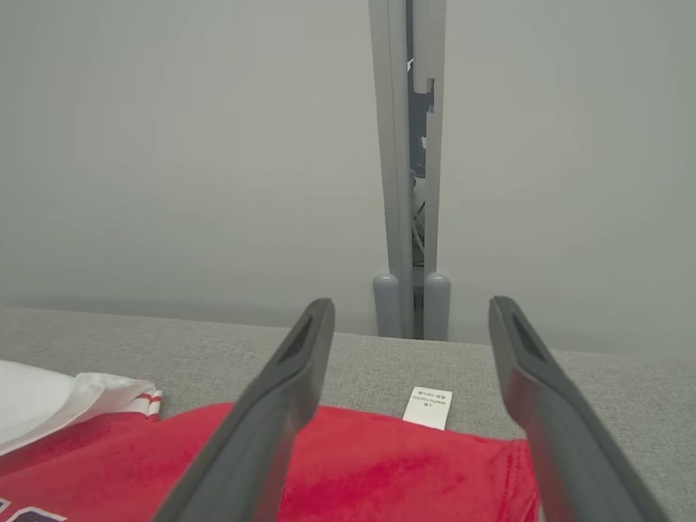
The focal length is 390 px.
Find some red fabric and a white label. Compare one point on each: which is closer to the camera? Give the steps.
Red fabric: at (379, 469), depth ~ 19.9 cm
White label: at (428, 404), depth ~ 24.1 cm
Depths: 19.9 < 24.1
Closer to the camera: red fabric
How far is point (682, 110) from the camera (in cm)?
38.1
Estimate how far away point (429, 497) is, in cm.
18.8
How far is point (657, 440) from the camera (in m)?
0.218
